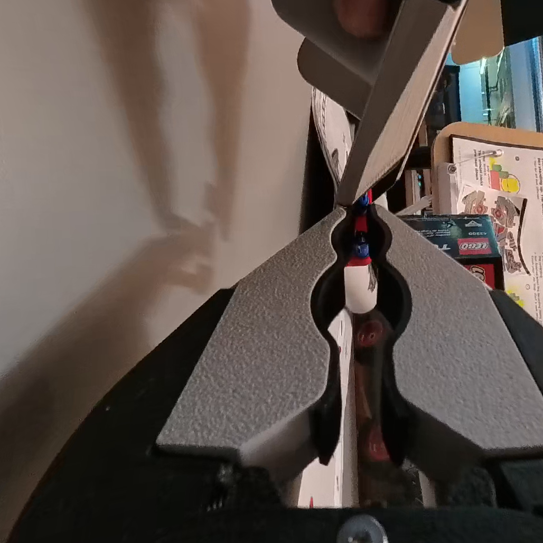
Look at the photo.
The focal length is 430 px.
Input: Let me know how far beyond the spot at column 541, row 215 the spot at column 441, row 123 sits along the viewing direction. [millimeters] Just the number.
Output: 1568
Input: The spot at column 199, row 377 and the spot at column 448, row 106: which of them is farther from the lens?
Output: spot at column 448, row 106
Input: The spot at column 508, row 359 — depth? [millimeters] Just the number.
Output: 71
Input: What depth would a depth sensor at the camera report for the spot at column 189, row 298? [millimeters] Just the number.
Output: 148
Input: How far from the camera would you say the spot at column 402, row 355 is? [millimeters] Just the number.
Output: 76
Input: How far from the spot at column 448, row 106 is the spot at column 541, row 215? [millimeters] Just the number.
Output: 1941
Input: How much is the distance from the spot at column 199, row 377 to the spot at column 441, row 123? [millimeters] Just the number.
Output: 2332
